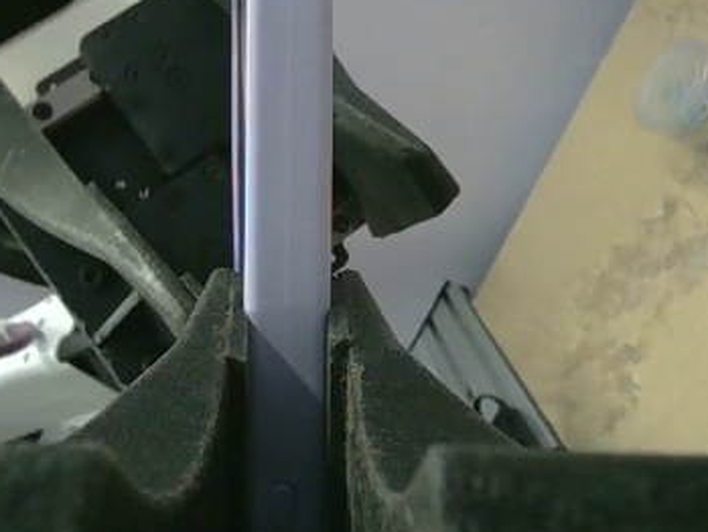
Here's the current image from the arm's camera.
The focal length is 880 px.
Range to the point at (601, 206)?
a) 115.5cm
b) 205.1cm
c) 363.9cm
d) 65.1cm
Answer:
d
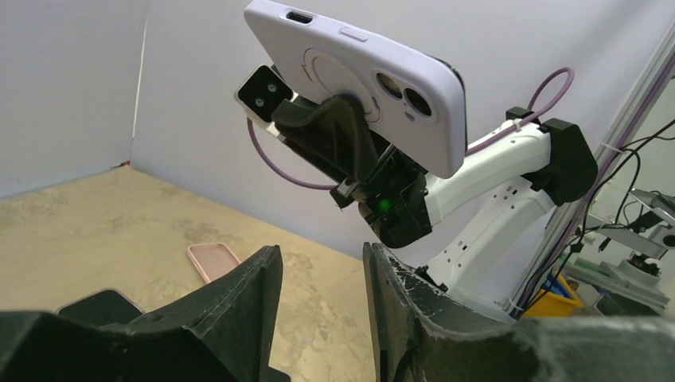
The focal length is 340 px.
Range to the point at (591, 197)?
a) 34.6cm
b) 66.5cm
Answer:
b
